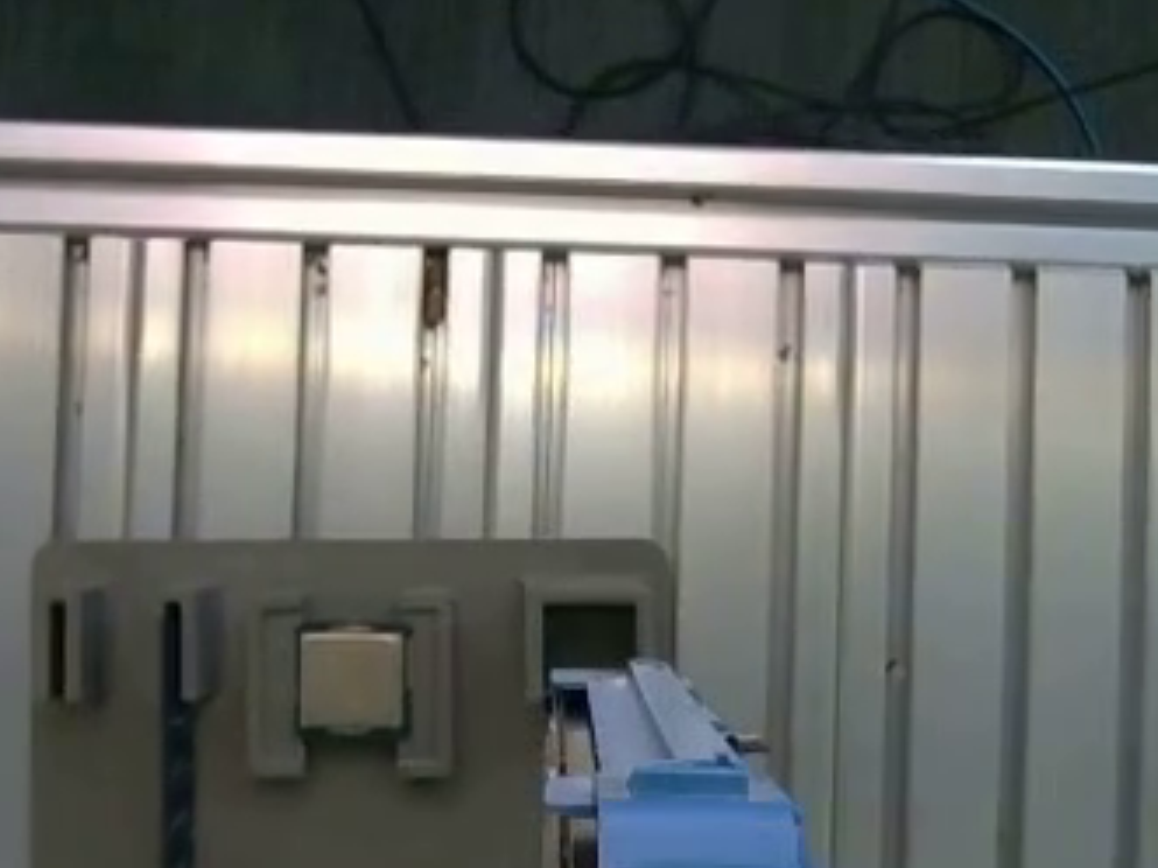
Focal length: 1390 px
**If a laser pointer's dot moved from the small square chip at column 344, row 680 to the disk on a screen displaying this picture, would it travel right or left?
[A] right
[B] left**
A

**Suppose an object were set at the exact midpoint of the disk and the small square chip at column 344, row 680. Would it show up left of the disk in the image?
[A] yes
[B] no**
A

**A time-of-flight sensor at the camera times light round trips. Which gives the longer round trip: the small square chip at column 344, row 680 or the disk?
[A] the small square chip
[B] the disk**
A

